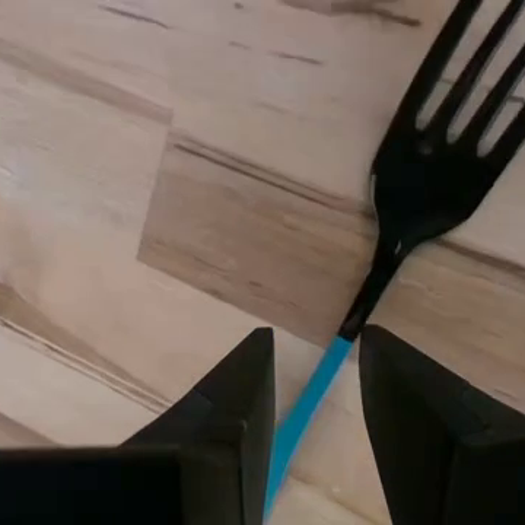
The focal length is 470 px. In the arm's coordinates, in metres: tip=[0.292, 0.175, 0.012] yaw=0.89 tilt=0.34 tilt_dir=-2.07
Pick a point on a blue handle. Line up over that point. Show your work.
Blue handle: at (308, 401)
Where the gripper would land: (332, 305)
Offset right in the image ≈ -0.005 m
Offset up in the image ≈ -0.032 m
Image right, in the arm's axes = (cos(yaw), sin(yaw)) = (cos(0.89), sin(0.89)) = (0.629, 0.777)
Image up, in the arm's axes = (-sin(yaw), cos(yaw)) = (-0.777, 0.629)
Move = offset right × image right + offset up × image up = -0.005 × (0.629, 0.777) + (-0.032) × (-0.777, 0.629) = (0.022, -0.024) m
New position = tip + move = (0.292, 0.175) + (0.022, -0.024) = (0.314, 0.151) m
Length of the move = √(0.022² + (-0.024)²) = 0.033 m
Lined up already (within 0.02 m)? 0.033 ≥ 0.02, so no
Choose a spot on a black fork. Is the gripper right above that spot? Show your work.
Black fork: at (480, 102)
Where the gripper would land: (332, 305)
Offset right in the image ≈ 0.028 m
Offset up in the image ≈ 0.051 m
Image right, in the arm's axes = (cos(yaw), sin(yaw)) = (cos(0.89), sin(0.89)) = (0.629, 0.777)
Image up, in the arm's axes = (-sin(yaw), cos(yaw)) = (-0.777, 0.629)
Move = offset right × image right + offset up × image up = 0.028 × (0.629, 0.777) + 0.051 × (-0.777, 0.629) = (-0.022, 0.054) m
New position = tip + move = (0.292, 0.175) + (-0.022, 0.054) = (0.270, 0.229) m
Length of the move = √((-0.022)² + 0.054²) = 0.058 m
Lined up (within 0.02 m)? 0.058 ≥ 0.02, so no
